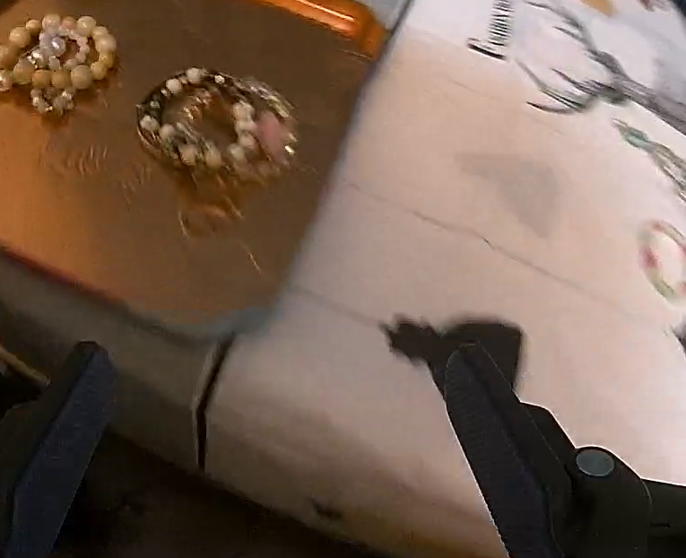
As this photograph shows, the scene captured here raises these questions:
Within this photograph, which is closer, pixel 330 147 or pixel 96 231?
pixel 96 231

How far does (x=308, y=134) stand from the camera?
0.277 meters

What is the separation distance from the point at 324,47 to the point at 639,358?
0.842 ft

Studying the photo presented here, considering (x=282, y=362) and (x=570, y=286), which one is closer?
(x=282, y=362)

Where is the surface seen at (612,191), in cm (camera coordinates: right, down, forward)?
(17.4, -5.0, 32.0)

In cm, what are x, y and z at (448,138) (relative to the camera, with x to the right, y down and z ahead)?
(6.1, -7.8, 30.3)

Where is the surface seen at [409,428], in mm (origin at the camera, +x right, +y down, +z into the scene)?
(27, 60, 215)

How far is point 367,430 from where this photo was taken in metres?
0.212

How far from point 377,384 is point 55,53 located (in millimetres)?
237

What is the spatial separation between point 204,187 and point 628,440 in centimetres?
23.7

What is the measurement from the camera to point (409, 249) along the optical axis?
0.257 m

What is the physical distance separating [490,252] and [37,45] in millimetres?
270

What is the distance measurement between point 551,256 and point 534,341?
0.054 metres

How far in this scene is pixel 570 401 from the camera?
0.239 m

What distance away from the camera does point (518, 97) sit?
342 millimetres

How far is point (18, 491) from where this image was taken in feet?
0.220

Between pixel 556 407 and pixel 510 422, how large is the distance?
16.3cm

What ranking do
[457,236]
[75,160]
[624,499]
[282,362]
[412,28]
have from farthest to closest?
[412,28] > [457,236] > [75,160] > [282,362] > [624,499]

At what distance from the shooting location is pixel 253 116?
257mm

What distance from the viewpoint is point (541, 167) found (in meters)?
0.312

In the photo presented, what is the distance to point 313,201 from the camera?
256 mm

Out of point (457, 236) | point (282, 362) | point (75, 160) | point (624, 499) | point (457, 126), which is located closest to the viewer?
point (624, 499)

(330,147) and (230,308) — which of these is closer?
(230,308)
